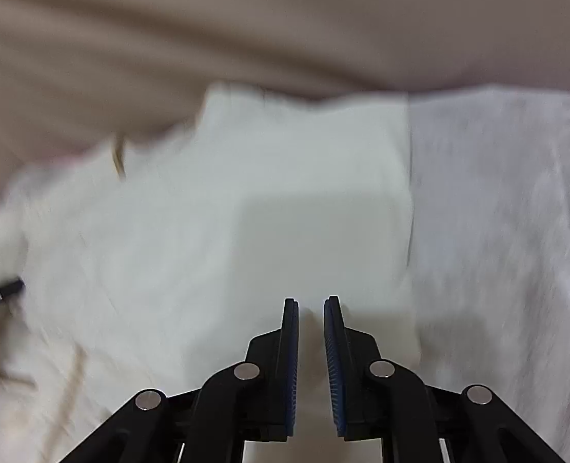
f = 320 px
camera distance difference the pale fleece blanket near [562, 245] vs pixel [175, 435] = 66 mm.
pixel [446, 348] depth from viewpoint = 136 mm.
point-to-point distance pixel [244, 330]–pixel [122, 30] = 300 mm.
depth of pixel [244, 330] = 174 mm.
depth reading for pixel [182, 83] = 305 mm.
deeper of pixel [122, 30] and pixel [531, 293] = Pixel [122, 30].
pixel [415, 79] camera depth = 260 mm.
